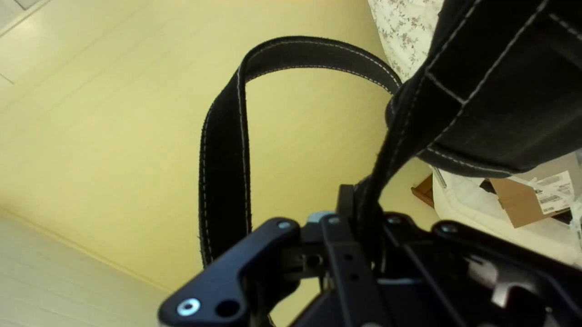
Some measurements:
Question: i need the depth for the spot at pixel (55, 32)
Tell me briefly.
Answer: About 100.9 centimeters from the camera.

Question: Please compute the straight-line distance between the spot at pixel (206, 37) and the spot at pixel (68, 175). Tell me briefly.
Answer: 71.6 centimeters or so.

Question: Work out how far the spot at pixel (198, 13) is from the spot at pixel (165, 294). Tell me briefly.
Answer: About 137.2 centimeters apart.

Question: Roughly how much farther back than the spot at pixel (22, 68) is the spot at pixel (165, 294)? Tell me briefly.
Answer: Around 73.1 centimeters deeper.

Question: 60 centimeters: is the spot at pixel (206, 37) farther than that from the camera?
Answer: yes

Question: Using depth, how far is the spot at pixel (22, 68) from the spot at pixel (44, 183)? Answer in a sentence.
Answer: The distance is about 40.7 centimeters.

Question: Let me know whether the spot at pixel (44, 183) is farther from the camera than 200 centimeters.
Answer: no

